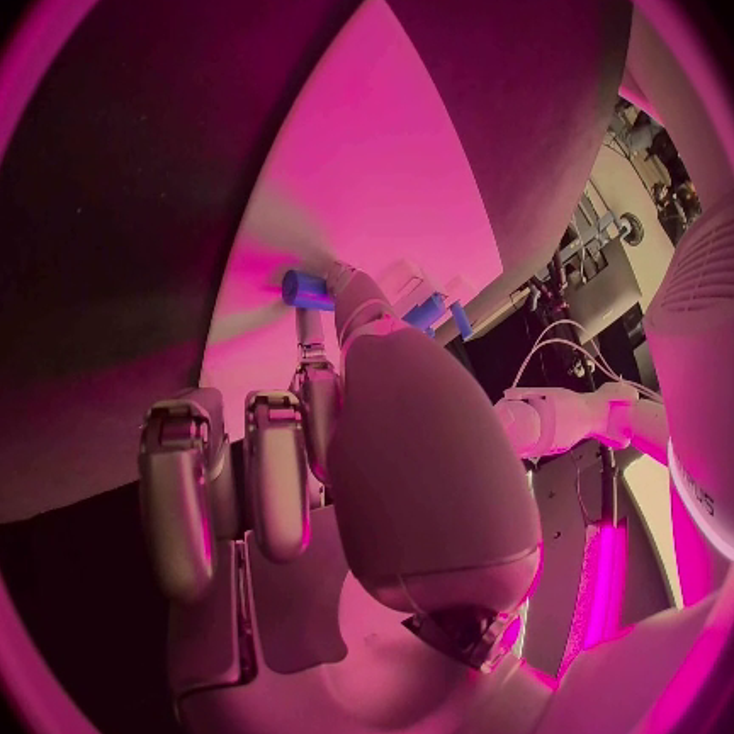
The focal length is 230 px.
Point (410,281) is at a depth of 15.1 centimeters.
Seen from the camera, point (321,271) lies at a depth of 11.7 centimeters.
Along the camera's viewing axis, point (374,235) is 11.6 centimeters out.
The distance from point (374,235) to point (410,281) is 4.5 centimeters.
